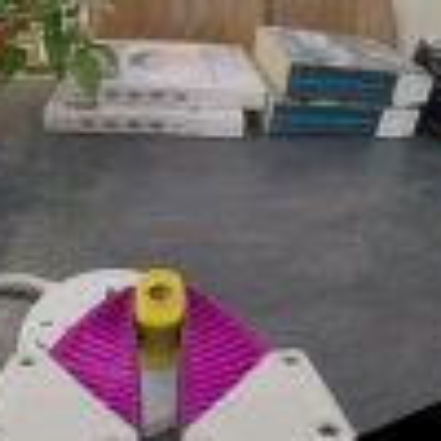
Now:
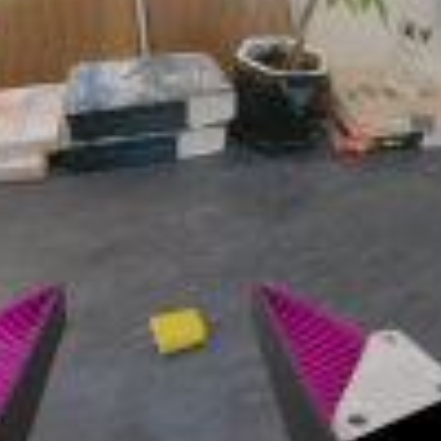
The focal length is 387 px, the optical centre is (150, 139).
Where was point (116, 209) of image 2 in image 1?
[339, 177]
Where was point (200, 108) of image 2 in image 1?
[405, 85]
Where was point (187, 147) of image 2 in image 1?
[386, 126]
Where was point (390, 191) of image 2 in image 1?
out of view
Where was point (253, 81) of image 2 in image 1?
out of view
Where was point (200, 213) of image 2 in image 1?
[418, 188]
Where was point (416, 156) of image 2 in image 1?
out of view
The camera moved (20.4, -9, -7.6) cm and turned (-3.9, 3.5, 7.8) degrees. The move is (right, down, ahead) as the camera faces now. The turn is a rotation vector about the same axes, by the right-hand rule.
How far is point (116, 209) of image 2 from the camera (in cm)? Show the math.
Match in image 1: (339, 177)
Lens distortion: too large to triangulate
Depth by eye ≈ 43.3 cm
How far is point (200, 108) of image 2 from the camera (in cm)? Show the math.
Match in image 1: (405, 85)
Lens distortion: too large to triangulate
Depth by eye ≈ 46.4 cm
